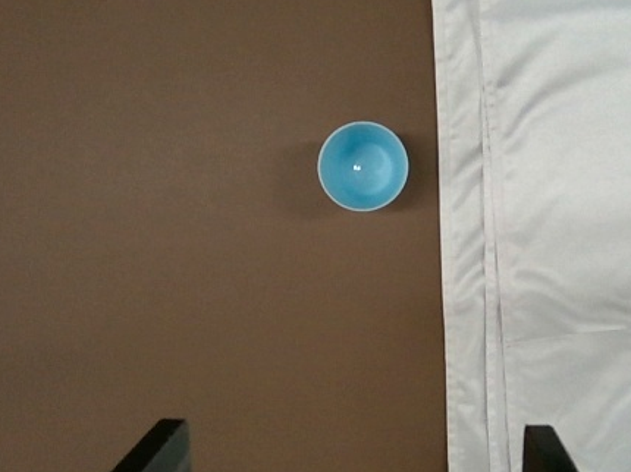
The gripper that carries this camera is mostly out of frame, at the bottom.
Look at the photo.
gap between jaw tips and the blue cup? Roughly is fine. Approx. 420 millimetres
